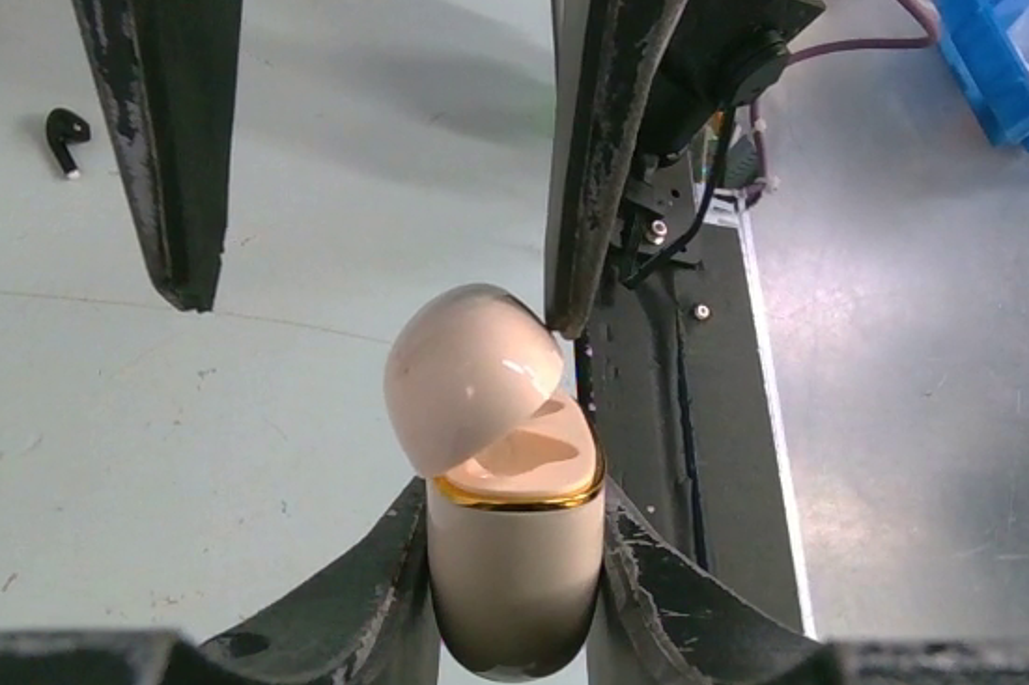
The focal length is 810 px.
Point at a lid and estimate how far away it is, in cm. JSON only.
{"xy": [475, 364], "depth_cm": 9.1}
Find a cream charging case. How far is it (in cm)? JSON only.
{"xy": [486, 419], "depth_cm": 9.1}
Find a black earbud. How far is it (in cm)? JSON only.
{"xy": [70, 131], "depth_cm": 35.9}
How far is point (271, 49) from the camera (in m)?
0.43
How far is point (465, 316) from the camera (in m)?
0.10
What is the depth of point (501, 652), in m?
0.10
